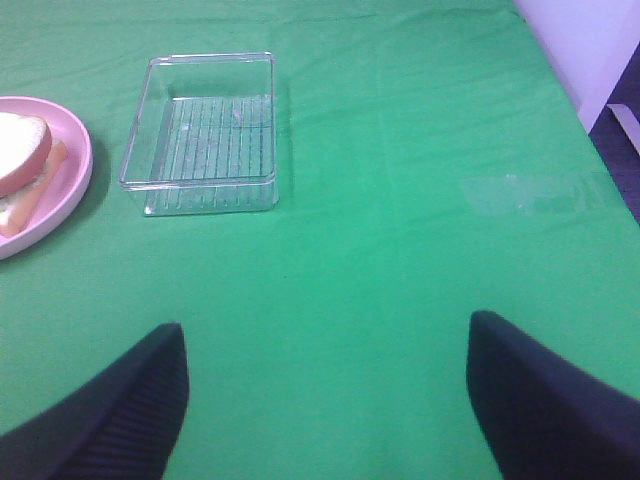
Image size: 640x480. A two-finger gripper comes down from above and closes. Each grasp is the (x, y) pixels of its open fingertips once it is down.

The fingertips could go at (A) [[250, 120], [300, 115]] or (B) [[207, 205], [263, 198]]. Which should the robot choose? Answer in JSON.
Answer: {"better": "A", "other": "too_narrow"}

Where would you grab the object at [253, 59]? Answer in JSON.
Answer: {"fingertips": [[263, 127], [287, 126]]}

